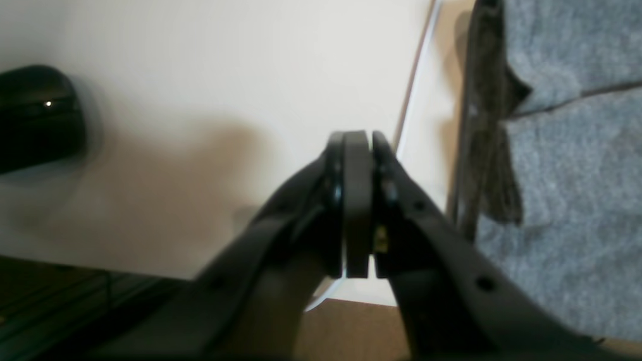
**Question:** Find which of the surface at (353,28) and the surface at (114,24) lies farther from the camera. Format: JSON
**Answer:** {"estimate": "surface at (114,24)"}

**Question:** Say the depth of the surface at (319,65). Measure in m. Format: JSON
**Answer:** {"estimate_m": 0.195}

**Question:** In this picture, how far from the camera is the surface at (491,88)? Measure in m. Format: JSON
**Answer:** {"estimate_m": 0.163}

**Question:** does the surface at (556,14) sit closer to the lens than the surface at (418,134) does
Format: JSON
**Answer:** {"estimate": true}

**Question:** Can you tell how far the surface at (589,224) is from the camera? Measure in m. Format: JSON
**Answer:** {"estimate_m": 0.156}

**Question:** Report the point-to-point distance between the surface at (319,65) and the surface at (418,134). Measure in m. Format: JSON
**Answer:** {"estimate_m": 0.069}

**Question:** Could you work out the distance between the surface at (353,28) and the surface at (491,88)? Measure in m. Format: JSON
**Answer:** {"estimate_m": 0.080}

**Question:** Checking: how far is the surface at (589,224) from the surface at (556,14)? Measure in m. Format: JSON
**Answer:** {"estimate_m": 0.100}

